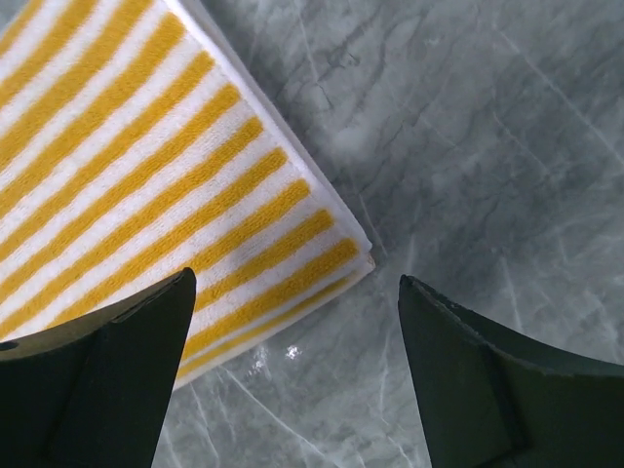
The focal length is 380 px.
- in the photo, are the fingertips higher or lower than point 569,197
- lower
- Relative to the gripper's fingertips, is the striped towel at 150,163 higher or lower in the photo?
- higher
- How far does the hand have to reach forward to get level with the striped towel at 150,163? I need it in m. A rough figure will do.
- 0.05 m
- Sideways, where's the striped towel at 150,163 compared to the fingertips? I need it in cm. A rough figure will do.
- 7 cm to the left
